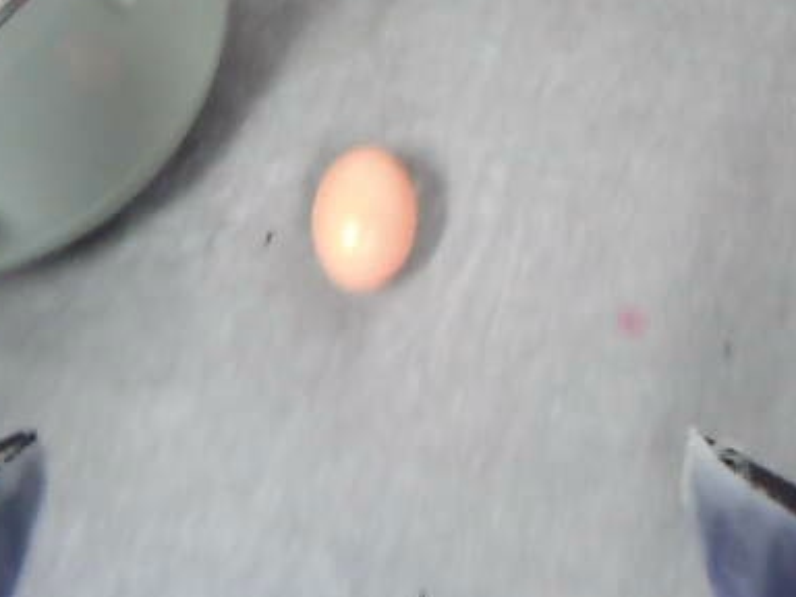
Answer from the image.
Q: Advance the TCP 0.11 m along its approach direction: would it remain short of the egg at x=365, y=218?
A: Yes.
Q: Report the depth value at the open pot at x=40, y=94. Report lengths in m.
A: About 0.332 m.
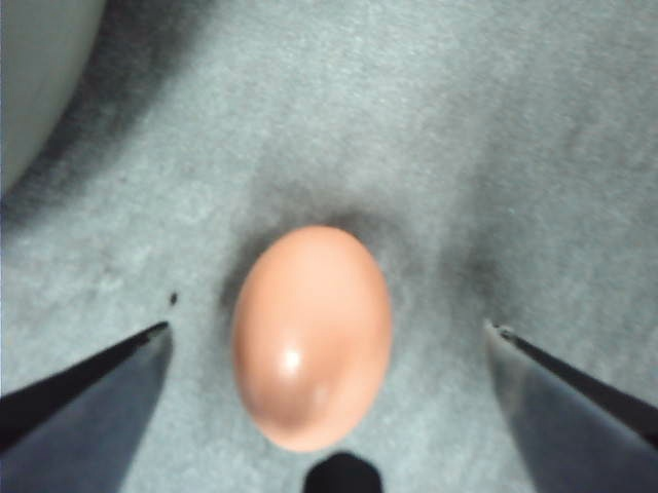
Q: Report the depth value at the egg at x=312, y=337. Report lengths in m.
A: About 0.112 m.
